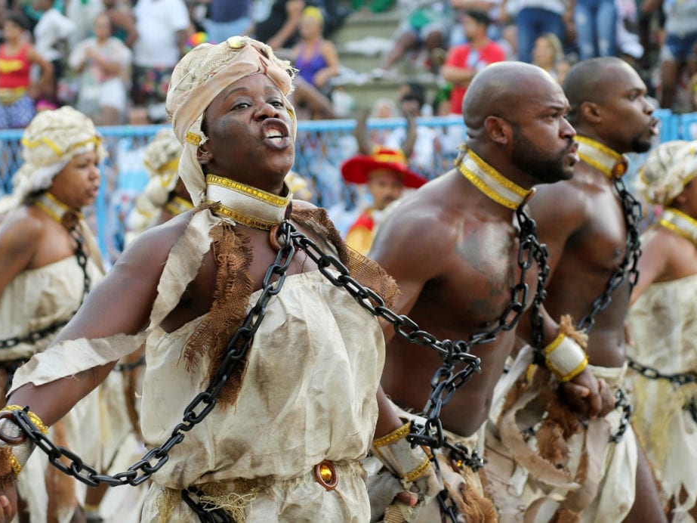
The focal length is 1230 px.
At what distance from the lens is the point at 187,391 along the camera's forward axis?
3482 mm

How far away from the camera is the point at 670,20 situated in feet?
38.8

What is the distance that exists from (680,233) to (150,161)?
343 cm

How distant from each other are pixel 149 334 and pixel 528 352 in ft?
8.09

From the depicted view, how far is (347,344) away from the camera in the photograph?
3588mm

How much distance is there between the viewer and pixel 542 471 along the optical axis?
5.33 m

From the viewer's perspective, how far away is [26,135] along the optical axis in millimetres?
7130

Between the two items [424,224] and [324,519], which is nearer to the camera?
[324,519]

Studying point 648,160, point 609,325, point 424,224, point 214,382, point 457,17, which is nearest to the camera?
point 214,382

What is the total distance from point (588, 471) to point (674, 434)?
1614mm

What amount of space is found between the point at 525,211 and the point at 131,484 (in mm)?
2271

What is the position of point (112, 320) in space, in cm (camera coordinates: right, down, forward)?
(-63, 16, 328)

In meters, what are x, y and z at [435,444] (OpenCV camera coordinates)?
(0.29, 0.60, 4.09)

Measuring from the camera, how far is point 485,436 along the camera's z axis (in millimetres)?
5438

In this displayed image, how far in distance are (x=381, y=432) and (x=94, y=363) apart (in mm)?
1118

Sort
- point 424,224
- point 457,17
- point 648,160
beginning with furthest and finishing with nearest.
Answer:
point 457,17 → point 648,160 → point 424,224

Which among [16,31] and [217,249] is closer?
[217,249]

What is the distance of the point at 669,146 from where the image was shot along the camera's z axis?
24.0ft

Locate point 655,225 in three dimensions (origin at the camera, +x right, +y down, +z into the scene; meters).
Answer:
(1.78, -0.21, 7.13)

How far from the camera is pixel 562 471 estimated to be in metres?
5.45

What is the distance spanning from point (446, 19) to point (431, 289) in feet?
32.1

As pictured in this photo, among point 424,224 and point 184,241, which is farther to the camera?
point 424,224

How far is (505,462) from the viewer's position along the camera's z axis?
5.35 meters
